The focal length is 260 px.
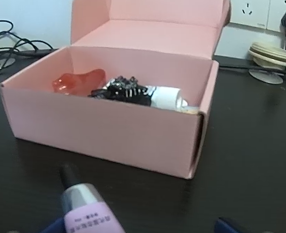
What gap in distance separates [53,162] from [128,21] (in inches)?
9.56

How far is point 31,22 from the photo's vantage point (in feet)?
1.66

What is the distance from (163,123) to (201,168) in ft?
0.19

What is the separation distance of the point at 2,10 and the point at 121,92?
0.47 metres

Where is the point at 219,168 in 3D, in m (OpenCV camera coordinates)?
(0.063, 0.041, 0.200)

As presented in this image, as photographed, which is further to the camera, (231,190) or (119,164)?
(119,164)

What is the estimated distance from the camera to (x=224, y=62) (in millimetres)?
441

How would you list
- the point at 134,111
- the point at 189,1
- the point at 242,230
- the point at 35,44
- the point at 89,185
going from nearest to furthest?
the point at 242,230 → the point at 89,185 → the point at 134,111 → the point at 189,1 → the point at 35,44

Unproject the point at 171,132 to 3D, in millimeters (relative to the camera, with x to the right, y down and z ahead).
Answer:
(19, 10, 171)

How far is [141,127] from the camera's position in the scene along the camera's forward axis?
0.583ft

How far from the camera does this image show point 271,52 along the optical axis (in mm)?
403

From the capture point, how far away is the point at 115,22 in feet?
1.20

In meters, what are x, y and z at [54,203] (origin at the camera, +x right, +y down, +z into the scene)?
(-0.063, 0.059, 0.166)

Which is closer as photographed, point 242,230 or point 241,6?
point 242,230

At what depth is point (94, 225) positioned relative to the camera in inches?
4.18

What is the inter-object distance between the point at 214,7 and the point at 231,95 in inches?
4.98

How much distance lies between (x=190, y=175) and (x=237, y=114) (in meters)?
0.13

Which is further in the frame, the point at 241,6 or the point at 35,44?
the point at 35,44

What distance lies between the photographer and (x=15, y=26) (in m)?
0.51

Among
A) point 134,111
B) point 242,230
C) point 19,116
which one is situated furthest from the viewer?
point 19,116

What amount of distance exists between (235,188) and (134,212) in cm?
7.9

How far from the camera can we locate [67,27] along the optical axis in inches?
19.84

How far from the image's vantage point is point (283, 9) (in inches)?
16.29
